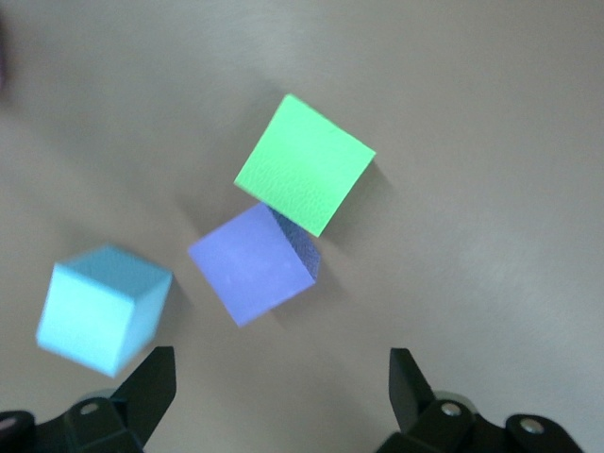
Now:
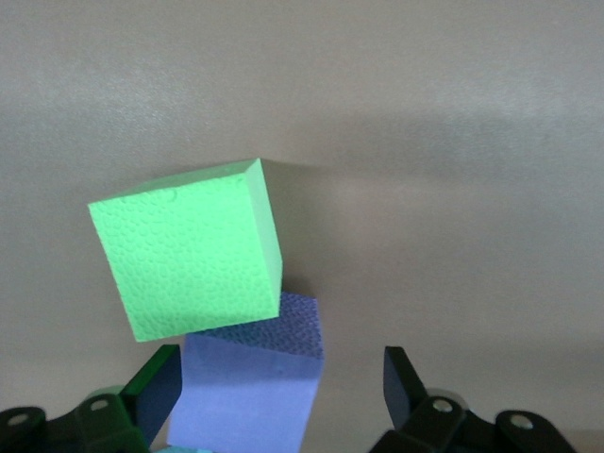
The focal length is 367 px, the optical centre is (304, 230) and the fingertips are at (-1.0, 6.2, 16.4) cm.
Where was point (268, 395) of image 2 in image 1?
[265, 275]
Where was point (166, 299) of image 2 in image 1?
[273, 175]
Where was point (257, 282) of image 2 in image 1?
[325, 210]
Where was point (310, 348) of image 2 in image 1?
[311, 271]
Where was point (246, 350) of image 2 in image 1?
[282, 240]
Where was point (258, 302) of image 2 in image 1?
[315, 220]
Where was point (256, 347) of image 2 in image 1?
[289, 243]
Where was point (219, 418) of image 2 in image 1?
[228, 263]
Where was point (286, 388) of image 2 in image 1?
[278, 279]
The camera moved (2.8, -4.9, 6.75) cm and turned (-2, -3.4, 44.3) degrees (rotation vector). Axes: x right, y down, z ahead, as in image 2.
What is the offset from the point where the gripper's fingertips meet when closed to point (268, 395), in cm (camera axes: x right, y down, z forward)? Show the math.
Same point in image 1: (265, 275)
Lens distortion: small
Without the rotation = (265, 275) rotated by (2, 3.4, -44.3) degrees = (322, 270)
Shift in y = 270 - 395 = -125 px
Pixels from centre = 270 - 230 = 40 px
Depth = (focal length * move down - pixels from centre * move ahead) / shift = (367 * (-4.9) - 40 * 6.75) / (-125) = (-1798.3 - 270) / (-125) = -2068.3 / (-125) = 16.5 cm
Right of the camera = (x - centre x) * depth / focal length = (268 - 304) * 16.5 / 367 = -1.6 cm
Down from the camera = (y - centre y) * depth / focal length = (395 - 230) * 16.5 / 367 = 7.4 cm
From the fingertips = (right, down, depth) - fingertips = (-1.6, 7.4, 16.5) - (-1.0, 6.2, 16.4) = (-0.6, 1.2, 0.1) cm
Between the fingers? maybe
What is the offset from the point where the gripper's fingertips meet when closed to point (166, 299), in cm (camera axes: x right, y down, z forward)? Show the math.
Same point in image 1: (273, 175)
Lens distortion: small
Without the rotation = (273, 175) rotated by (2, 3.4, -44.3) degrees = (258, 193)
Shift in y = 193 - 299 = -106 px
Pixels from centre = 193 - 230 = -37 px
Depth = (focal length * move down - pixels from centre * move ahead) / shift = (367 * (-4.9) - (-37) * 6.75) / (-106) = (-1798.3 - (-249.75)) / (-106) = -1548.55 / (-106) = 14.6 cm
Right of the camera = (x - centre x) * depth / focal length = (166 - 304) * 14.6 / 367 = -5.5 cm
Down from the camera = (y - centre y) * depth / focal length = (299 - 230) * 14.6 / 367 = 2.7 cm
From the fingertips = (right, down, depth) - fingertips = (-5.5, 2.7, 14.6) - (-1.0, 6.2, 16.4) = (-4.5, -3.5, -1.8) cm
Between the fingers? no
